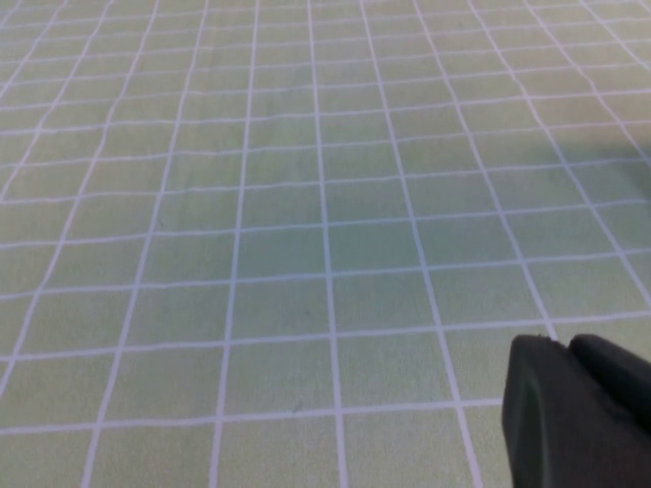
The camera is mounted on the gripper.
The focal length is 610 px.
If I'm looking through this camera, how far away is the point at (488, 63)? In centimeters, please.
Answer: 45.7 cm
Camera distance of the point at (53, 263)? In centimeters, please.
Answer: 32.1 cm
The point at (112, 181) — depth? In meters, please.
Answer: 0.374 m
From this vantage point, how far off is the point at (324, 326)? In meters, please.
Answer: 0.277 m
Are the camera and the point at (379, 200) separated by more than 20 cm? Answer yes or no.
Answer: yes
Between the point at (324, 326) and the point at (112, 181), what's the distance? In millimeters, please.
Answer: 178 mm
